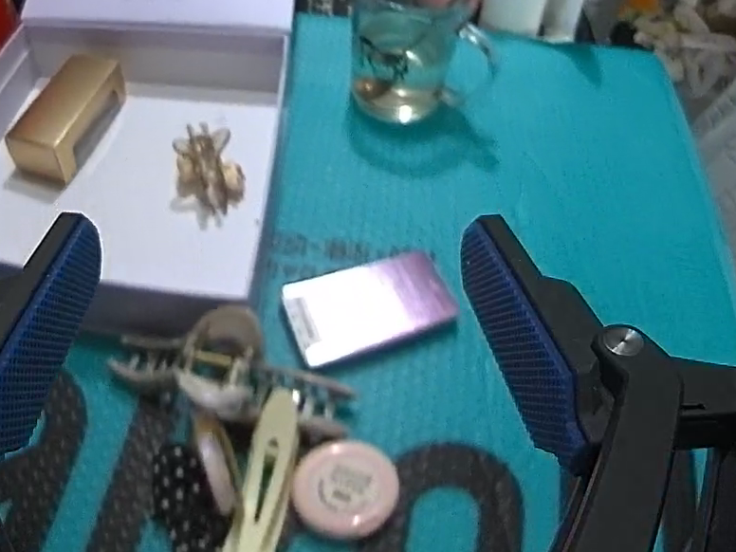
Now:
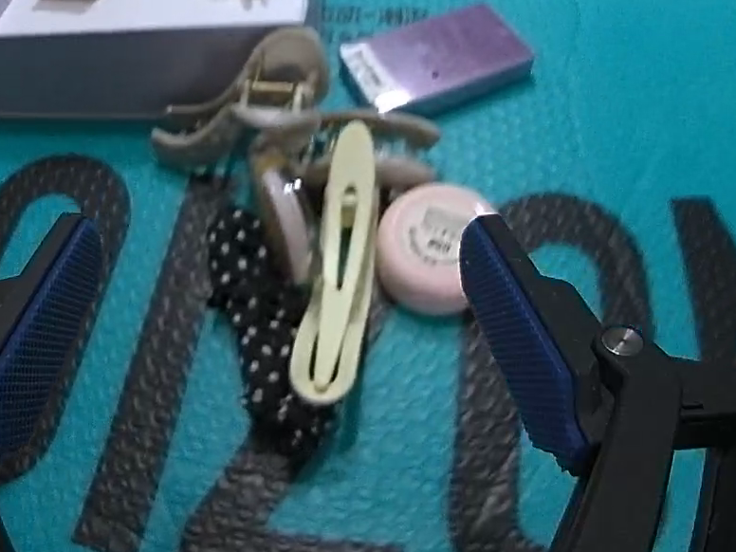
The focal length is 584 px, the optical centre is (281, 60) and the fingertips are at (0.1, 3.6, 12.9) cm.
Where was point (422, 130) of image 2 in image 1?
[343, 390]
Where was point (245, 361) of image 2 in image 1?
out of view
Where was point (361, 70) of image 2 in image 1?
[298, 319]
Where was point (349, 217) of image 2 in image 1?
[270, 465]
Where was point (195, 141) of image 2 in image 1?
[144, 378]
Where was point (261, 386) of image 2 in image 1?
out of view
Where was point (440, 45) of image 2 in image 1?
[374, 295]
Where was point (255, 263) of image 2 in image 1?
[190, 495]
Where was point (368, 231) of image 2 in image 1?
[284, 479]
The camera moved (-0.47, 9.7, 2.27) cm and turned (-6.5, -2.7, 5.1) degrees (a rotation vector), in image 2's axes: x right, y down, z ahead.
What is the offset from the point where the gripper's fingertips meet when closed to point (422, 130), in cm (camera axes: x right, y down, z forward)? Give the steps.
Match in image 1: (343, 390)
Lens distortion: too large to triangulate
Estimated depth ≈ 23.9 cm
Right of the camera = (x - centre x) × depth / focal length = (422 - 281) × 23.9 / 584 = 5.8 cm
Down from the camera = (y - centre y) × depth / focal length = (130 - 60) × 23.9 / 584 = 2.9 cm
Offset = (right, down, depth) - fingertips = (5.8, 2.9, 23.9) - (0.1, 3.6, 12.9) = (5.7, -0.7, 11.0) cm
If I closed now, would that point be between the fingertips? no
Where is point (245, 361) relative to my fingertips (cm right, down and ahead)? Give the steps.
Match in image 1: out of view, so can't triangulate
Estimated depth ≈ 18.1 cm
Right of the camera ≈ -1.2 cm
Down from the camera ≈ 10.3 cm
Offset = (right, down, depth) - fingertips = (-1.2, 10.3, 18.1) - (0.1, 3.6, 12.9) = (-1.3, 6.7, 5.2) cm
If I closed now, would that point be between the fingertips? no
